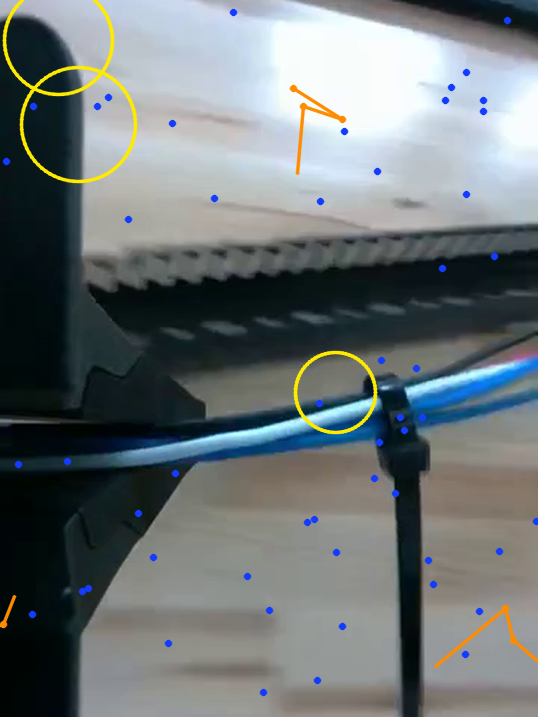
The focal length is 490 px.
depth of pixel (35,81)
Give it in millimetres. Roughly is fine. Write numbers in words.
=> Thirty-seven millimetres
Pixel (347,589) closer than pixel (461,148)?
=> Yep
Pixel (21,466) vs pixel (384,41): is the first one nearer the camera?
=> Yep
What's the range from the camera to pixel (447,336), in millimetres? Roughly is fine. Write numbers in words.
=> Two hundred ninety-eight millimetres
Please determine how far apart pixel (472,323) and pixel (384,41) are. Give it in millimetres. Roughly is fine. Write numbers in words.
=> Two hundred forty-one millimetres
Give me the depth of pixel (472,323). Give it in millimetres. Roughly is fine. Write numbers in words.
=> Three hundred six millimetres
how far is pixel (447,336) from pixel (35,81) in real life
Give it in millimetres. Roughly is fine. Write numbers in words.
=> Two hundred ninety-one millimetres
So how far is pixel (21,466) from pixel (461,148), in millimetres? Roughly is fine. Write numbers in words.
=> Three hundred eighty-two millimetres
